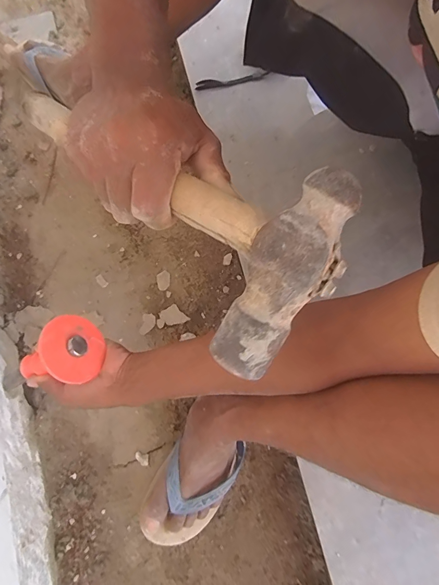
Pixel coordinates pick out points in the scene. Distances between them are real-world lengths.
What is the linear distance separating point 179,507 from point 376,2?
23.44 inches

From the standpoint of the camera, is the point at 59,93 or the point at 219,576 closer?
the point at 219,576

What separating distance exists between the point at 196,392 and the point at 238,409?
0.200ft

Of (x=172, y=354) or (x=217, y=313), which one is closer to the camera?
(x=172, y=354)

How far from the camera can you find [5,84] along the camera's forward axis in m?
0.634

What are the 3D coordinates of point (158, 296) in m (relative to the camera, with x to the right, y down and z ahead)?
(-0.097, 0.007, 0.561)

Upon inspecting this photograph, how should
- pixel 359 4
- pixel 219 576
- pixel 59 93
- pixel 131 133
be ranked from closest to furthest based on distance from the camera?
pixel 131 133, pixel 359 4, pixel 219 576, pixel 59 93

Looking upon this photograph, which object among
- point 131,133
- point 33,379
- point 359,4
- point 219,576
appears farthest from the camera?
point 219,576

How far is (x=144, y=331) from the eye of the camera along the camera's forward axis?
1.790ft

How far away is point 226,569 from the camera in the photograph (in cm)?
48.7

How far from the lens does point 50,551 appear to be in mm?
474

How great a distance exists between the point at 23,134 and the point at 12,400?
0.449m

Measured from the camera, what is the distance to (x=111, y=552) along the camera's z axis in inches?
19.17

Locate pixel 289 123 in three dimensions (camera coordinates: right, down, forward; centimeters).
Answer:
(11.1, -26.7, 55.7)

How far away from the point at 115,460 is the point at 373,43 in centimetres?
61.6

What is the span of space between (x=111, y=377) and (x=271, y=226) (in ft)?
0.966

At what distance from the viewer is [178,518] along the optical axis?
45.3cm

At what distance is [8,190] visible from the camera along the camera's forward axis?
23.40 inches

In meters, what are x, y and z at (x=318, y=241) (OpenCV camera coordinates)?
(0.048, -0.025, 0.171)

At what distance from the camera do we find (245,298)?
19.2 cm

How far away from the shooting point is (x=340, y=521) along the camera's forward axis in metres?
0.450

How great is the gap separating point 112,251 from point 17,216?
171mm

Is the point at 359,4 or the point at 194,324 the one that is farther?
the point at 194,324
